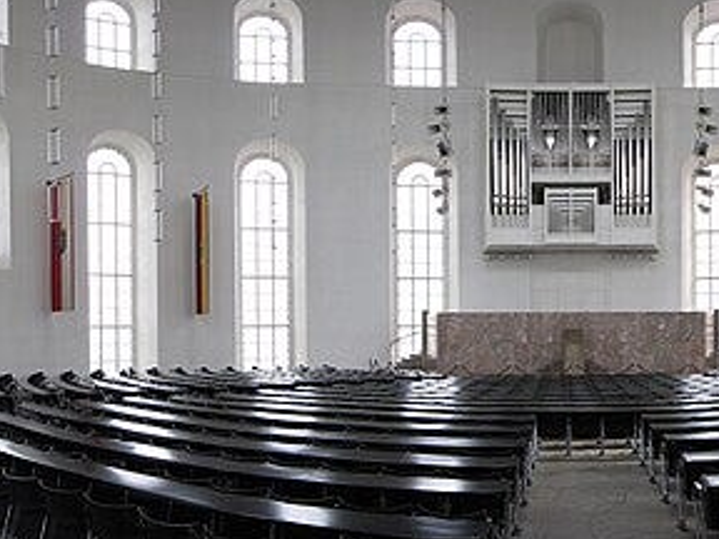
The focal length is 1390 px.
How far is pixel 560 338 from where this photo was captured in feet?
92.2

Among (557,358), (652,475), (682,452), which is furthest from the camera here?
(557,358)

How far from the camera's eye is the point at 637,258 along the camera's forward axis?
101 feet

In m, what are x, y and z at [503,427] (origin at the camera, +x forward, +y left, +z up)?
(13.19, -1.35, -1.51)

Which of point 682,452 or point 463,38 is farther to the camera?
point 463,38

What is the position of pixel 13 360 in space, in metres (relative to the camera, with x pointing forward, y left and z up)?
(28.40, 6.52, -1.75)

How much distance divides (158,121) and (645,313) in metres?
11.0

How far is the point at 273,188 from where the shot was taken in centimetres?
3221

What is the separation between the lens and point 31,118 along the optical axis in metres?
28.8

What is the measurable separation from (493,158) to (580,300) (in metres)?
3.84

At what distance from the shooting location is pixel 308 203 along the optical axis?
31585 millimetres

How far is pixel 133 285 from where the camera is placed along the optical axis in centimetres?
3126

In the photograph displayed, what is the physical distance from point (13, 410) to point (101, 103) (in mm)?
13443

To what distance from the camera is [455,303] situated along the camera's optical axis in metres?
31.5

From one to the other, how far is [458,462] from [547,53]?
23347 millimetres

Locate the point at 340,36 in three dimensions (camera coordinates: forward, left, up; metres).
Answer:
(31.69, 0.38, 5.21)

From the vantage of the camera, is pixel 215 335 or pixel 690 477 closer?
pixel 690 477

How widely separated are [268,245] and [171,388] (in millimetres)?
10324

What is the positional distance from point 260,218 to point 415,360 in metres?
5.09

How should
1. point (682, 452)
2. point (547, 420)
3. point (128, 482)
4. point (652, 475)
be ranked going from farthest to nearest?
point (547, 420) > point (652, 475) > point (682, 452) > point (128, 482)

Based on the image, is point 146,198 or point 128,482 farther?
point 146,198

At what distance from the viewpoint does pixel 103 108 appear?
30.0 m

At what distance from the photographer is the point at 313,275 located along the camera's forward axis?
31593 mm
